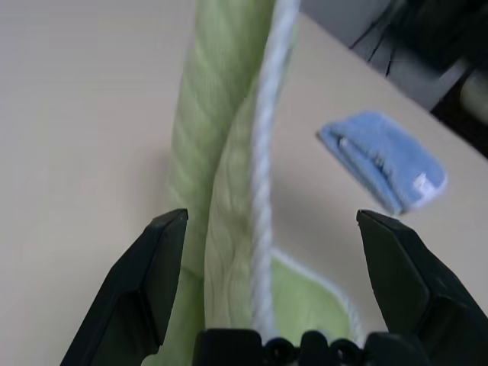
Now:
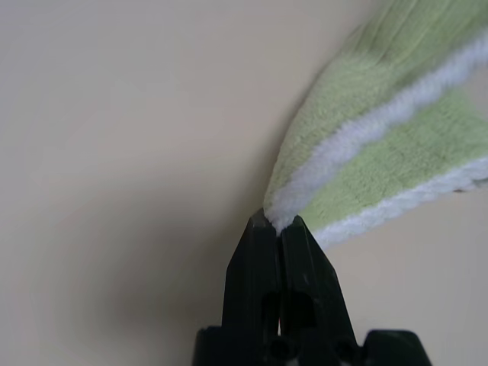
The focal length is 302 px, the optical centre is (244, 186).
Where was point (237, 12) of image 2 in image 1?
[71, 184]
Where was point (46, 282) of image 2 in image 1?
out of view
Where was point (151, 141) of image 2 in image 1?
out of view
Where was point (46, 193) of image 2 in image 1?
out of view
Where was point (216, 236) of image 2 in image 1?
out of view
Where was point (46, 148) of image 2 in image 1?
out of view
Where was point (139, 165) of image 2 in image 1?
out of view
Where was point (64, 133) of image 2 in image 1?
out of view
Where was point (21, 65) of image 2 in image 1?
out of view
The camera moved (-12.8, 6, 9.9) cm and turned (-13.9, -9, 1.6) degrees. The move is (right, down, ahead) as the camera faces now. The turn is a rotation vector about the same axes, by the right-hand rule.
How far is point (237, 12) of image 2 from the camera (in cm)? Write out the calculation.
In image 1: (71, 184)
Lens distortion: small
Without the rotation = (71, 184) rotated by (13.9, 9, -1.6) degrees = (125, 116)
Disparity in x = 125 - 237 = -112 px
Pixels from centre = 125 - 244 = -119 px
Depth = (focal length * move right - pixels from centre * move ahead) / disparity = (302 * (-12.8) - (-119) * 9.9) / (-112) = (-3865.6 - (-1178.1)) / (-112) = -2687.5 / (-112) = 24.0 cm
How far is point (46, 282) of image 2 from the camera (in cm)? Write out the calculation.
In image 1: out of view, so can't triangulate
Estimated depth: about 13.2 cm
